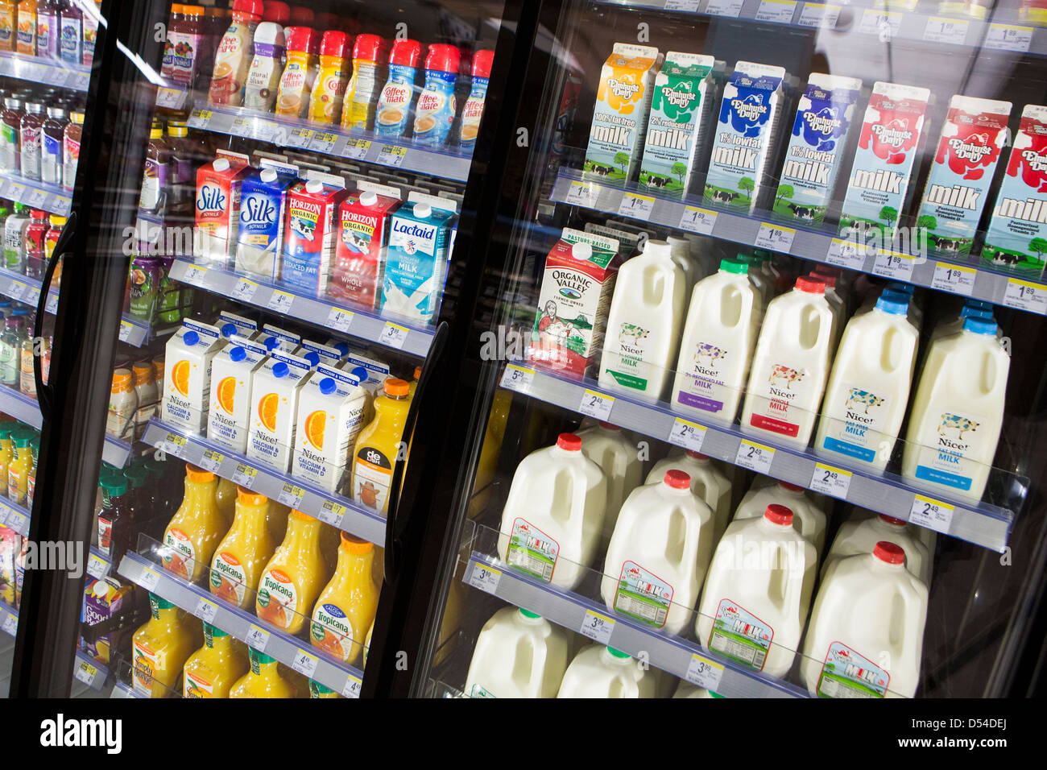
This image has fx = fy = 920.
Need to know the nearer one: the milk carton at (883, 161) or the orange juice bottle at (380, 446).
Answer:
milk carton
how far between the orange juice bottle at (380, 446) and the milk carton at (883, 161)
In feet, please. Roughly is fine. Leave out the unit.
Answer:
3
